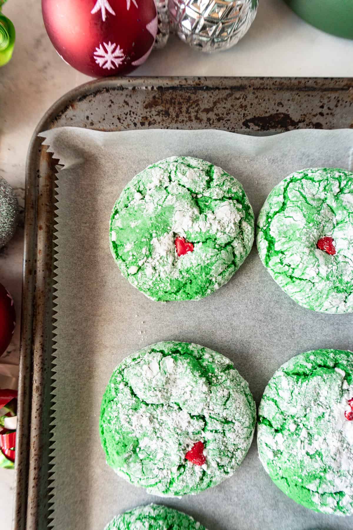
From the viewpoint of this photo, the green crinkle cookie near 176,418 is 21.4cm away.
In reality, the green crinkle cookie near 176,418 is 7.5cm wide.
